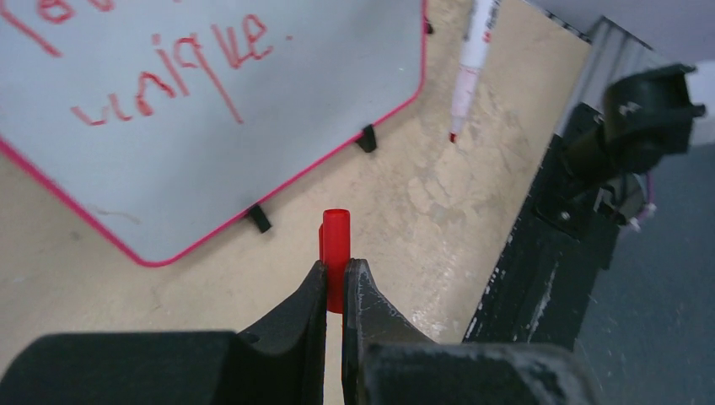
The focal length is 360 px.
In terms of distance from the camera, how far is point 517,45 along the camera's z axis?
537mm

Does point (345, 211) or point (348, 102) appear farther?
point (348, 102)

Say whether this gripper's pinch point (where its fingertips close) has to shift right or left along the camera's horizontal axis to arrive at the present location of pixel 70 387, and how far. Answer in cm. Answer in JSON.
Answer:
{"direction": "left", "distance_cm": 1.8}

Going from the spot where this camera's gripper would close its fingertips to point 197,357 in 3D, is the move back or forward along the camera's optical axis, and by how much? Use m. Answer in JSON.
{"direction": "back", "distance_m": 0.115}

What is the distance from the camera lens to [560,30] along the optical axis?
1.870ft

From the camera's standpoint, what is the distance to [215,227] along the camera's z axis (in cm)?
33.6

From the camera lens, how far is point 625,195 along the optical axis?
1.491 ft

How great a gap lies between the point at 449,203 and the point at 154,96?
12.29 inches

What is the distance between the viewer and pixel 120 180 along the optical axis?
254mm

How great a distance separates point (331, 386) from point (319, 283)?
30mm

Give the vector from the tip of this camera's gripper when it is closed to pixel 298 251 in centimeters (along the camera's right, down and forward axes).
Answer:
(-5.8, 2.3, 22.2)

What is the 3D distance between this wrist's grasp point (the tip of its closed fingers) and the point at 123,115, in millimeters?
189

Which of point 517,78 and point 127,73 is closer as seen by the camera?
point 127,73

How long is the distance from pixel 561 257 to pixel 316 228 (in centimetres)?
28.9

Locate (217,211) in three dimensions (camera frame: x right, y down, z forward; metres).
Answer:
(-0.132, 0.005, 0.328)

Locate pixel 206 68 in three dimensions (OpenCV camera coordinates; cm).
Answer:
(-11.0, -9.6, 25.2)

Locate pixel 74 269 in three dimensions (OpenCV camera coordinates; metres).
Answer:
(-0.260, 0.058, 0.323)

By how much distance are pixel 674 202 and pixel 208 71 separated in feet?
1.939

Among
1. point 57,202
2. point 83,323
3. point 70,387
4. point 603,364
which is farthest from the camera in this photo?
point 603,364

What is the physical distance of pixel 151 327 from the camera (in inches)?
12.61

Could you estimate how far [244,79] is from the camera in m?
0.275

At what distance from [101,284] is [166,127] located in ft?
0.566

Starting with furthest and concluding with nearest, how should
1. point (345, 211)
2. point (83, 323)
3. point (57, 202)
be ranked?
point (57, 202) → point (83, 323) → point (345, 211)

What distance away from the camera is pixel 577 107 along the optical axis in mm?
509

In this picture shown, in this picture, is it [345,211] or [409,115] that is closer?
[345,211]

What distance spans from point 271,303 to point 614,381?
14.75 inches

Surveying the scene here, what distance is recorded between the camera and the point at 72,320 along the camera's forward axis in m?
0.310
